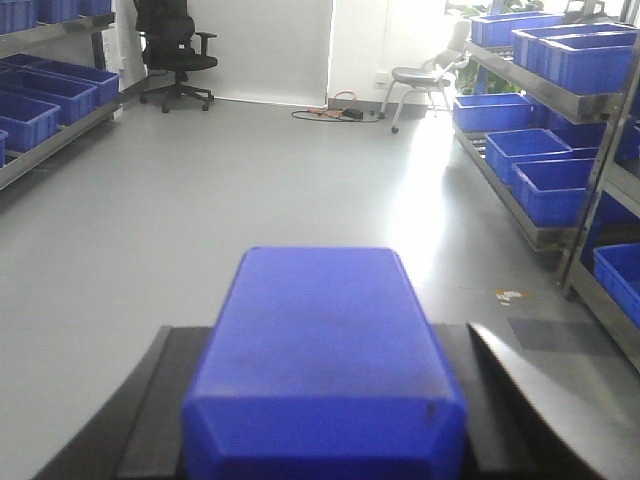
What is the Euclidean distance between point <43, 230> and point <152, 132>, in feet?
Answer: 5.0ft
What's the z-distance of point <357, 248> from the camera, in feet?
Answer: 0.4ft
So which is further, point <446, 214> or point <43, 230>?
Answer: point <446, 214>
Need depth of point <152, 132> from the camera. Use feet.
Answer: 11.6ft
